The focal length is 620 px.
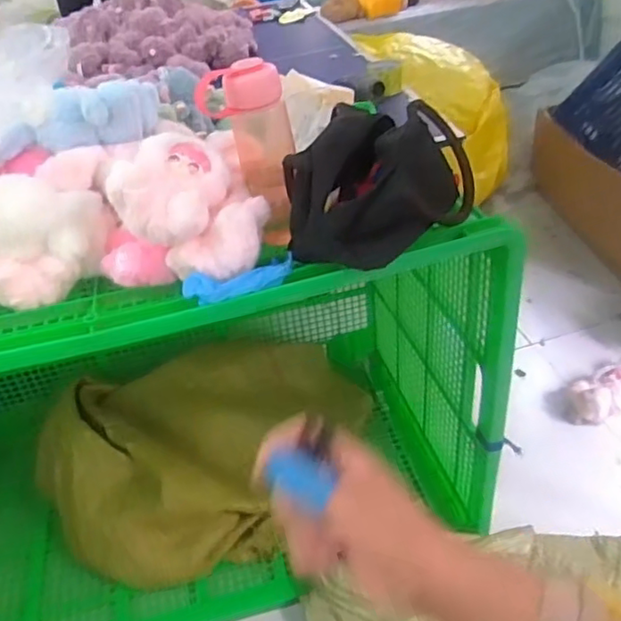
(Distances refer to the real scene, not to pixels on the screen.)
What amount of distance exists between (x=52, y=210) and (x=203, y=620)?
777 mm

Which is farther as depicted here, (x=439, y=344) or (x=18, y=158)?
(x=439, y=344)

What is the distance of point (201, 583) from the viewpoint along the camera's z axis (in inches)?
43.63

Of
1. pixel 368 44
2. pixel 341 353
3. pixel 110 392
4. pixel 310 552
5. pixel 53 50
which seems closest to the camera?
pixel 310 552

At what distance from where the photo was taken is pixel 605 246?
1.760 meters

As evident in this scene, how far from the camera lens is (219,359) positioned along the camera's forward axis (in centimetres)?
130.0

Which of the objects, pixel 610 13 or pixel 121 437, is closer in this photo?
pixel 121 437

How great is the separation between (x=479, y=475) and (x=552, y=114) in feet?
4.429

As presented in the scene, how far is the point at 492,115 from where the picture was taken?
6.353 ft

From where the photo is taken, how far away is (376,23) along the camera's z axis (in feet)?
7.198

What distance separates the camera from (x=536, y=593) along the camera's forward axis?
351 millimetres

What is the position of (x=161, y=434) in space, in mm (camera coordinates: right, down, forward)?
(-289, 242, 1197)

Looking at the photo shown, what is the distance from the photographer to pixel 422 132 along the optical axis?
2.395 ft

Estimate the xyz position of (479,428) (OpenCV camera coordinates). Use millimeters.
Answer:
(267, 187, 973)

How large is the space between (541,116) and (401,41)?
521 millimetres

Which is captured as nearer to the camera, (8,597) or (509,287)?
(509,287)

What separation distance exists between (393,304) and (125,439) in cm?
59.4

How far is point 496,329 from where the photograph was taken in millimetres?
838

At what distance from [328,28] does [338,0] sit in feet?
1.162

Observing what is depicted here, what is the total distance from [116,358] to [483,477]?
782mm

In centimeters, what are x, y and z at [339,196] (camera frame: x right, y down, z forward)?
(3.5, -13.6, 73.6)

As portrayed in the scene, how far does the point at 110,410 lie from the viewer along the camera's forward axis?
1.231 m

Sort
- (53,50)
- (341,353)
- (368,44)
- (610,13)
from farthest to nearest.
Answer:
(610,13) > (368,44) > (341,353) > (53,50)
